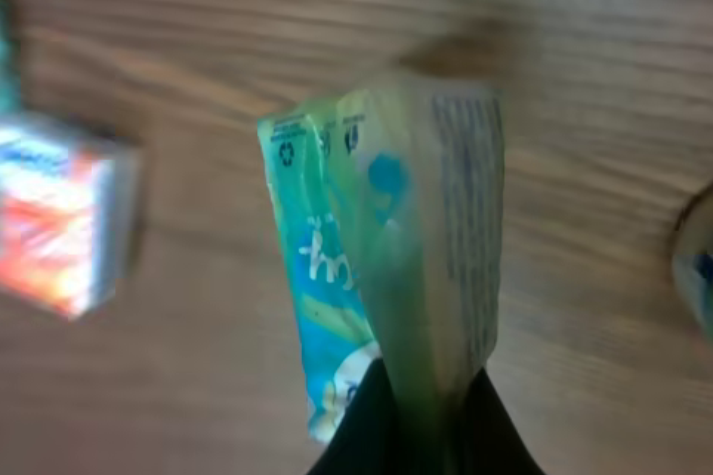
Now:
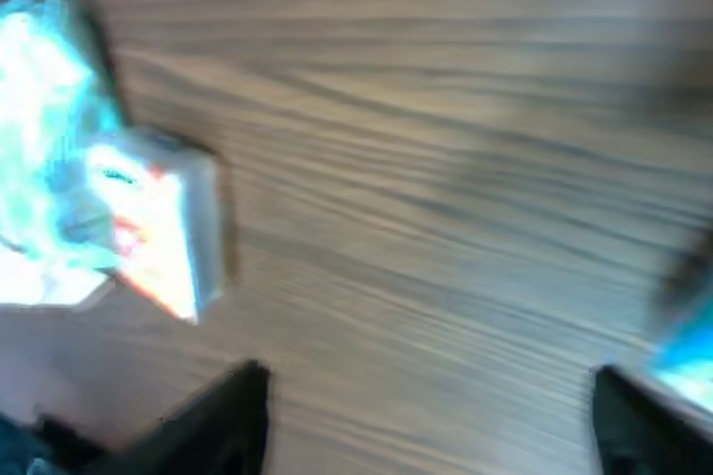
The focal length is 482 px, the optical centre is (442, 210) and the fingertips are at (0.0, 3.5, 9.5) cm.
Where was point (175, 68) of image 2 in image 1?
[101, 56]
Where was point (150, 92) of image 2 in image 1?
[66, 77]
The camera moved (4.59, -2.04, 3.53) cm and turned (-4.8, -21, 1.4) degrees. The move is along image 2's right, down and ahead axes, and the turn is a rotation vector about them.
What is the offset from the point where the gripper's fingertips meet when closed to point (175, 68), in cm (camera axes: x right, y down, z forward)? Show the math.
Same point in image 1: (101, 56)
Lens distortion: small
Corrected for the turn = (101, 56) rotated by (4.8, 21, -1.4) degrees = (311, 44)
Parallax in x = 311 - 175 = 136 px
Pixels from centre = 311 - 442 = -131 px
Depth = (focal length · move right - pixels from centre · move ahead) / parallax = (482 · 4.59 - (-131) · 3.53) / 136 = (2212.38 - (-462.43)) / 136 = 2674.81 / 136 = 19.7 cm
Right of the camera = (x - centre x) · depth / focal length = (175 - 442) · 19.7 / 482 = -10.9 cm
Down from the camera = (y - centre y) · depth / focal length = (68 - 210) · 19.7 / 482 = -5.8 cm
Offset = (right, down, depth) - fingertips = (-10.9, -5.8, 19.7) - (0.0, 3.5, 9.5) = (-10.9, -9.3, 10.2) cm
Would the fingertips close on that exact spot? no
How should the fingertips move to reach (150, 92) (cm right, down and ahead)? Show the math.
Same point in image 1: (66, 77)
Lens distortion: small
Corrected for the turn = (66, 77) rotated by (4.8, 21, -1.4) degrees = (287, 66)
Parallax in x = 287 - 150 = 137 px
Pixels from centre = 287 - 442 = -155 px
Depth = (focal length · move right - pixels from centre · move ahead) / parallax = (482 · 4.59 - (-155) · 3.53) / 137 = (2212.38 - (-547.15)) / 137 = 2759.53 / 137 = 20.1 cm
Right of the camera = (x - centre x) · depth / focal length = (150 - 442) · 20.1 / 482 = -12.2 cm
Down from the camera = (y - centre y) · depth / focal length = (92 - 210) · 20.1 / 482 = -4.9 cm
Offset = (right, down, depth) - fingertips = (-12.2, -4.9, 20.1) - (0.0, 3.5, 9.5) = (-12.2, -8.4, 10.6) cm
Would the fingertips close on that exact spot? no
